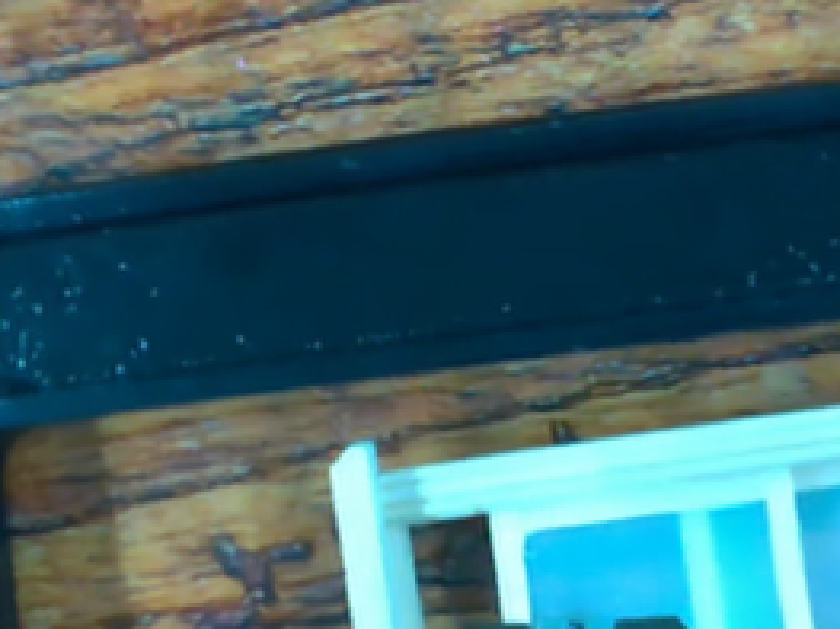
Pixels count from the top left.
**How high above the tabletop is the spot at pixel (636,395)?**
0.0 in

